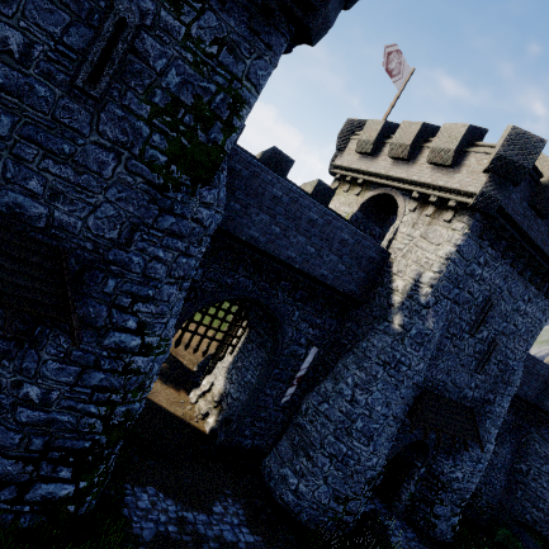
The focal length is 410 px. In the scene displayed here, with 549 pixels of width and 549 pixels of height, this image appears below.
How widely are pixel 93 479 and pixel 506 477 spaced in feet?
82.2

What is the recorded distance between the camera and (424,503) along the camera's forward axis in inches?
812

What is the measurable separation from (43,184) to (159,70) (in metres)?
3.55

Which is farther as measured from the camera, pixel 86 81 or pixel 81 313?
pixel 81 313

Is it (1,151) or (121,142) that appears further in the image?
(121,142)

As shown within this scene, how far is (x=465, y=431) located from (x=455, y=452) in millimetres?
1896

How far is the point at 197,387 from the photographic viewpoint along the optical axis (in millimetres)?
21285

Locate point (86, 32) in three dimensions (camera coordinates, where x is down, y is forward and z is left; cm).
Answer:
(-493, 814, 380)

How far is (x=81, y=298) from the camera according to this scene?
972 centimetres

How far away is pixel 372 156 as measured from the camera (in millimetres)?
21024

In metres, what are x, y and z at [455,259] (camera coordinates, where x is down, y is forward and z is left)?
(-0.63, 16.04, -7.23)

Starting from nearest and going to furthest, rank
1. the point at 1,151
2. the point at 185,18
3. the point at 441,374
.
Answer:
the point at 1,151, the point at 185,18, the point at 441,374

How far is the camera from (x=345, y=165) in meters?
22.4

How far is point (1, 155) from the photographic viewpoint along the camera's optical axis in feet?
27.0

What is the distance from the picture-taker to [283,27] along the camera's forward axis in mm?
9857

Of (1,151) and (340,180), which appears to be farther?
(340,180)

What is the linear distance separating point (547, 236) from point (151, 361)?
1710cm

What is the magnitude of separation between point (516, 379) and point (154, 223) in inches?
799

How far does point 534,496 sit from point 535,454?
2469mm

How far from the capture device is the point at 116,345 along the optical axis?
10.0 metres

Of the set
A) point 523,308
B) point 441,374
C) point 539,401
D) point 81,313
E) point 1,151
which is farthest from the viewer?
point 539,401

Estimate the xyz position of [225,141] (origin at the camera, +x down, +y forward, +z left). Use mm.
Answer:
(-3392, 10207, 1248)

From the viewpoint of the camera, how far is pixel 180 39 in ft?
29.4
